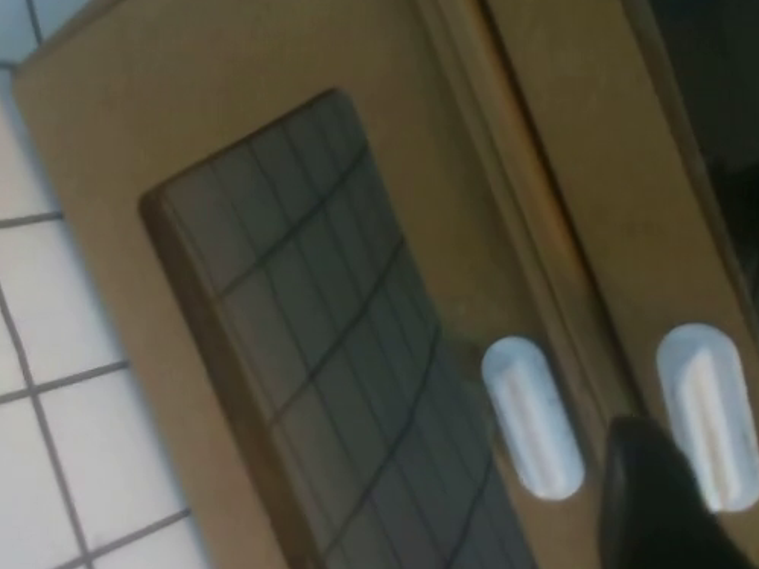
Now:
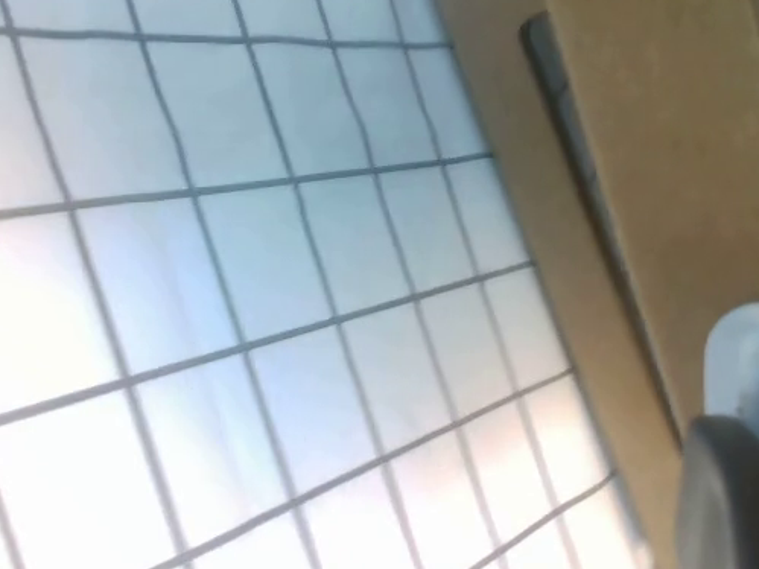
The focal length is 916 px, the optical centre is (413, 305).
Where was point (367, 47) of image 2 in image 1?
out of view
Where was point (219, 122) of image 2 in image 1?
out of view
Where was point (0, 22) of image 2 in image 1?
out of view
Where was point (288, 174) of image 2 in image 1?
out of view
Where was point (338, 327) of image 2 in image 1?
out of view
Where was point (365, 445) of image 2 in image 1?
out of view
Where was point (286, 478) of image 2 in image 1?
out of view
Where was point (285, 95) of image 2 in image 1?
out of view
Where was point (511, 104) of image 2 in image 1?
[115, 311]
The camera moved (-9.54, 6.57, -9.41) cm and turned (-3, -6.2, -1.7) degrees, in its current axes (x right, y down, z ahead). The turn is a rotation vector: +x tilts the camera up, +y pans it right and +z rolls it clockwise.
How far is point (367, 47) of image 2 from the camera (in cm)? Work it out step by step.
Same point in image 1: out of view, so can't triangulate
Depth by eye ≈ 36.5 cm
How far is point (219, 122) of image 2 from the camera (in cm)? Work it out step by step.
Same point in image 1: out of view, so can't triangulate
Depth by eye ≈ 30.4 cm
